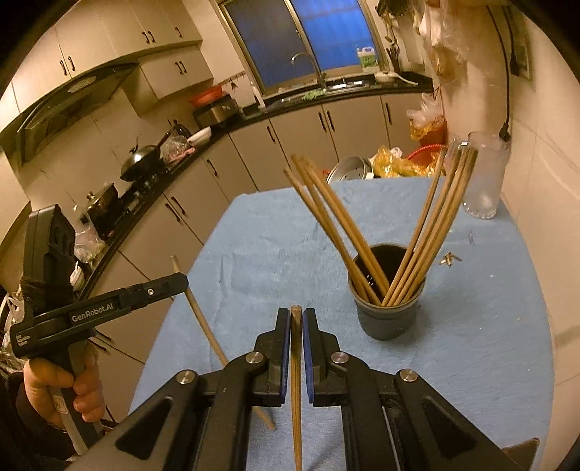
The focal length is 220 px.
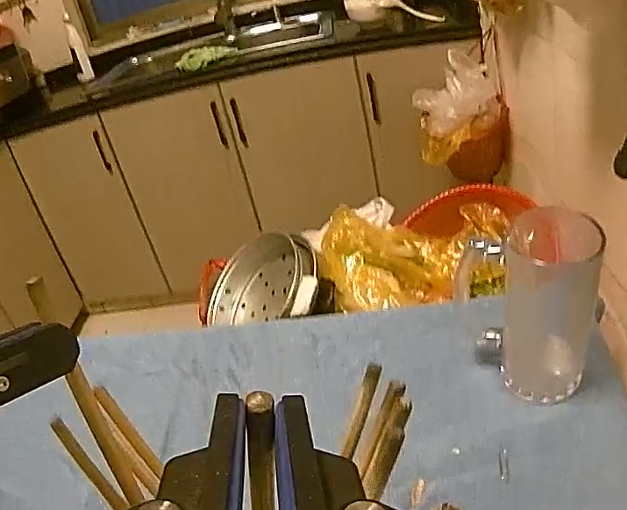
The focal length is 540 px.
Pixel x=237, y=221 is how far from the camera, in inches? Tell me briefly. 63.6 inches.
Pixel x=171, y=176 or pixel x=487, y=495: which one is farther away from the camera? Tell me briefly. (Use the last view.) Pixel x=171, y=176 is more distant.
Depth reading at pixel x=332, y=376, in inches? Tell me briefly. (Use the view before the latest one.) Depth: 3.0 inches.
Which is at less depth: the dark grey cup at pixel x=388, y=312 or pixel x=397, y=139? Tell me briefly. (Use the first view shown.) It's the dark grey cup at pixel x=388, y=312.
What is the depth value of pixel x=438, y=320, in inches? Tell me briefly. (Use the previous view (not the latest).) Maybe 9.4 inches.
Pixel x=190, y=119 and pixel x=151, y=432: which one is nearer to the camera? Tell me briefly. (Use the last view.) Pixel x=151, y=432 is nearer the lens.
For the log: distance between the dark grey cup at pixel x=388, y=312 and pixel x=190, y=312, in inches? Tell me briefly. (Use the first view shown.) Approximately 14.1 inches.
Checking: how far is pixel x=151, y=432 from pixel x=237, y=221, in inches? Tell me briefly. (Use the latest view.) Roughly 46.4 inches.
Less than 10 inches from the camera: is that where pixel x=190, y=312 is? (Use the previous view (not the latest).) No
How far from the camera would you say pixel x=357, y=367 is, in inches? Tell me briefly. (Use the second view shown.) Looks like 19.7 inches.
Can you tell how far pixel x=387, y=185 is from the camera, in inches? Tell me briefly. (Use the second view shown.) 59.8 inches.
